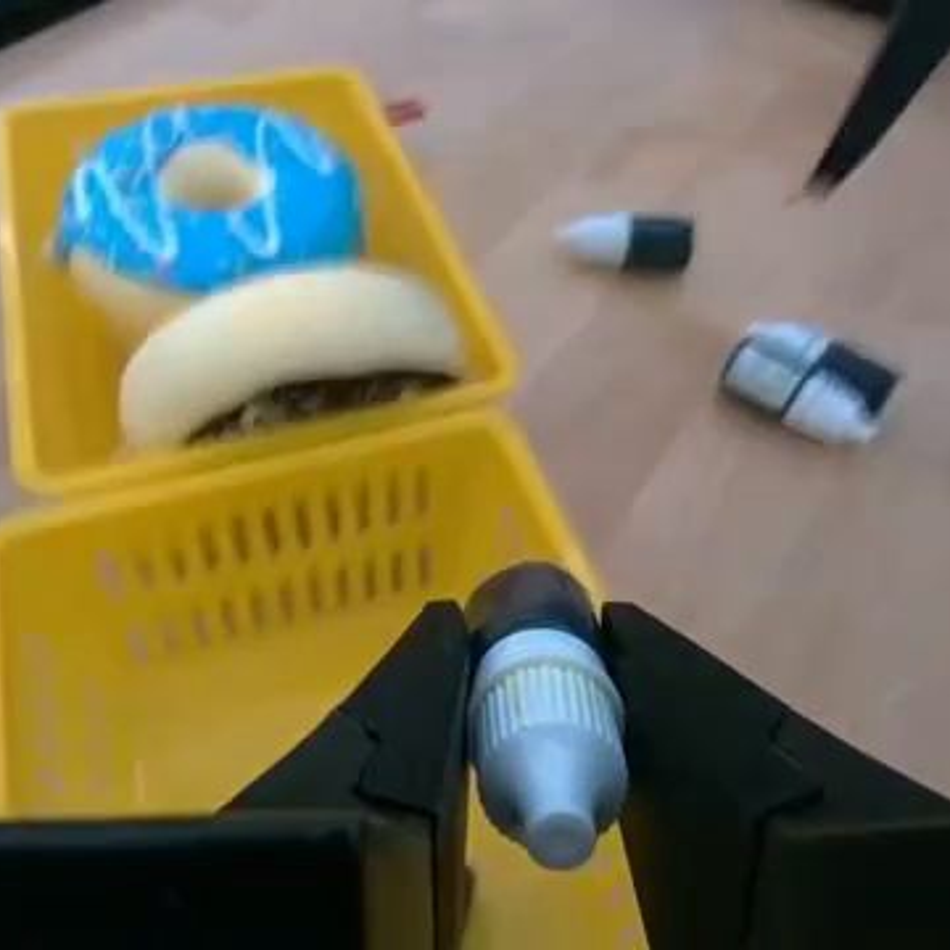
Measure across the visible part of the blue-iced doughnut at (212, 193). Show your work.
True size ~ 8.1 cm
Edge pixels: (56, 256), (342, 154)
Size in pixels = sqrt((342 - 56)**2 + (256 - 154)**2) = 304 px
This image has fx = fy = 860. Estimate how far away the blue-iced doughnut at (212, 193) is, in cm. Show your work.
Distance from the camera = focal length * true size / size in pixels = 860 * 8.1 / 304 = 22.9 cm
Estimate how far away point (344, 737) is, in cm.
7.0
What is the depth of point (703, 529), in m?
0.245
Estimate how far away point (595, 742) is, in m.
0.078
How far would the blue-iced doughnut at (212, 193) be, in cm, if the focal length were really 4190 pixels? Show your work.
Distance from the camera = focal length * true size / size in pixels = 4190 * 8.1 / 304 = 111.6 cm
